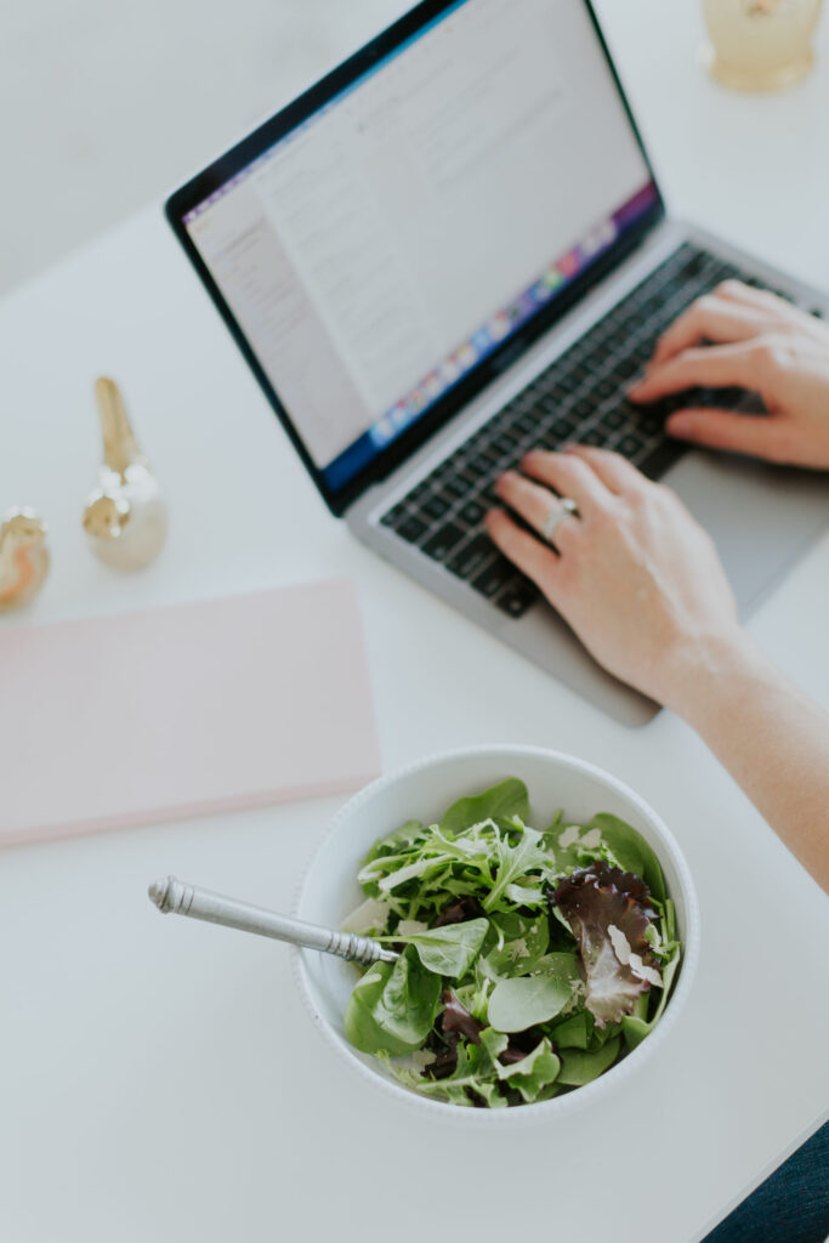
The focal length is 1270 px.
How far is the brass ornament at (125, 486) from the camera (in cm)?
85.0
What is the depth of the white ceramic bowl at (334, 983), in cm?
65.9
